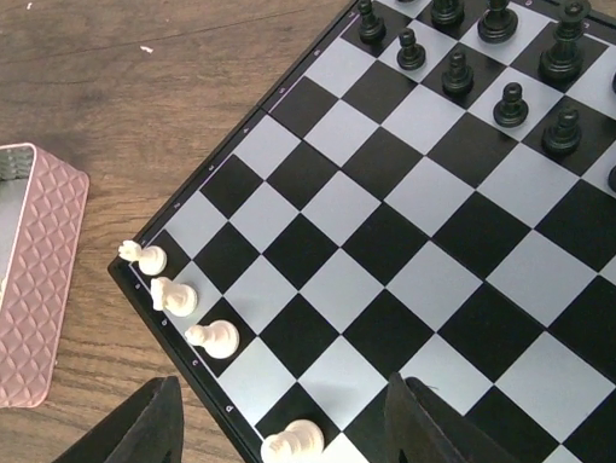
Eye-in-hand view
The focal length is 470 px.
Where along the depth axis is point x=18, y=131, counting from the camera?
391 millimeters
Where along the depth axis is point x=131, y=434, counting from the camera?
66 millimeters
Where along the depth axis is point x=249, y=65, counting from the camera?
330 millimeters
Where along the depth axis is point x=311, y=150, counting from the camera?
272 millimeters
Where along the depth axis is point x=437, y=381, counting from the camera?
212 millimeters
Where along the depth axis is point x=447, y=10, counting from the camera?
263 millimeters
